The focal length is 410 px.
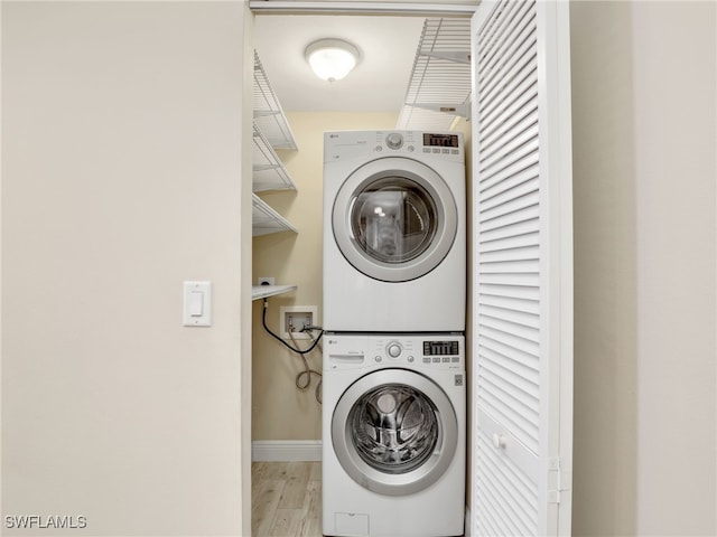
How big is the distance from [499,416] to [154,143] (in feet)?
3.86

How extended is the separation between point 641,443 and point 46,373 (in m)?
1.45

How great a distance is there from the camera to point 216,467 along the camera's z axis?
1.15 meters

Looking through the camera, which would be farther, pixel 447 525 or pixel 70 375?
pixel 447 525

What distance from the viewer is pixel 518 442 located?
0.90 m

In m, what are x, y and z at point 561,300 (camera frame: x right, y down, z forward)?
(0.38, 0.06, 0.77)

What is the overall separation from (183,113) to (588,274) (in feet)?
3.69

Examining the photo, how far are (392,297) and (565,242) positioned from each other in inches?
39.6

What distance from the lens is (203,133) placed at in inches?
45.2

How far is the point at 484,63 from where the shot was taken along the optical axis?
113cm

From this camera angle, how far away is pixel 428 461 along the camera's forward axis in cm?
172

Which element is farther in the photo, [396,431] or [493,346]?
[396,431]

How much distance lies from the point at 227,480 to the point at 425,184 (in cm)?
130

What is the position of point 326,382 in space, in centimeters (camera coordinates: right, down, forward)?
(-13, 48, 173)

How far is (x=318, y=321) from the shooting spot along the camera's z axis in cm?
257

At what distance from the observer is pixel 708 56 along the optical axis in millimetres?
626

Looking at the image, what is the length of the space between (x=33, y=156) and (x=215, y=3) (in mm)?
672

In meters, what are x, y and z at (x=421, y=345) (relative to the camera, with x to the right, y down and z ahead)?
(0.27, 0.32, 1.72)

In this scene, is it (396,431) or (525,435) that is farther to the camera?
(396,431)

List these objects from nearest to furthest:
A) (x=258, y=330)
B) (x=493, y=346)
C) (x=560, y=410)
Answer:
(x=560, y=410) → (x=493, y=346) → (x=258, y=330)

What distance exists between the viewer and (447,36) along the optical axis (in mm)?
1455

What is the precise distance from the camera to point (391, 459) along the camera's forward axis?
5.87ft

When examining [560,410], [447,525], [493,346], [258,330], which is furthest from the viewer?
[258,330]
